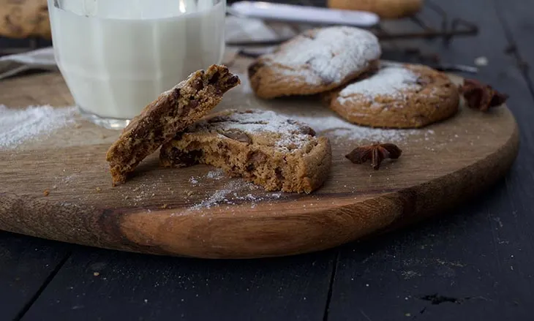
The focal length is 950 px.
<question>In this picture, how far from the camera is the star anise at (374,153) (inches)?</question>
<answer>approx. 16.1 in</answer>
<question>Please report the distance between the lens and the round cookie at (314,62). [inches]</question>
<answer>approx. 18.6 in</answer>
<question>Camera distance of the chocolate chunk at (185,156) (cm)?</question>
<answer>approx. 40.5 cm</answer>
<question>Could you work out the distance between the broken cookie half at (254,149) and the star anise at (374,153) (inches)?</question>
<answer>approx. 2.1 in</answer>
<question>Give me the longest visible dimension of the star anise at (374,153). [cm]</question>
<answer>approx. 2.4 cm</answer>
